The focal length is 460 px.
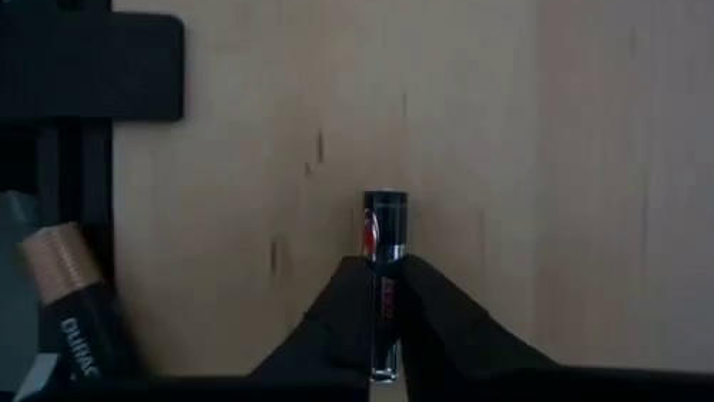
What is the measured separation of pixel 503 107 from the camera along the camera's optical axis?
100mm

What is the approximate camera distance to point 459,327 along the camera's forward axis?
0.232ft

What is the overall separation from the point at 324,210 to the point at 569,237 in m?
0.053

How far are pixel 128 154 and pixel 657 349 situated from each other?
0.122 metres

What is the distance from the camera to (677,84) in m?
0.100

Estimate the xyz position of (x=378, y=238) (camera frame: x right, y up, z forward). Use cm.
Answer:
(0.4, -0.8, 9.5)

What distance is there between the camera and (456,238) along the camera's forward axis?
3.97 inches

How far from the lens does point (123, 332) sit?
97 mm

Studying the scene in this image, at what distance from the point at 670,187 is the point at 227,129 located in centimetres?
9.5

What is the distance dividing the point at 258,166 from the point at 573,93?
69 millimetres

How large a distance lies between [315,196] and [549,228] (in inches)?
1.98

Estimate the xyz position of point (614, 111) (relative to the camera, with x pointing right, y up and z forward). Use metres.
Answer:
(0.054, 0.019, 0.100)

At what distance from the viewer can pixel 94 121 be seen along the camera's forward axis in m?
0.098

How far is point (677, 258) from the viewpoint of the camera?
10.1 centimetres

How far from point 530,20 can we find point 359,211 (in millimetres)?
54

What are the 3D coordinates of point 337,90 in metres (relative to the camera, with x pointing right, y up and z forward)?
(-0.004, 0.024, 0.099)

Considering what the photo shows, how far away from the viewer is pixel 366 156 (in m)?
0.100

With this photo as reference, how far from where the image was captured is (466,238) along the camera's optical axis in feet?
0.331
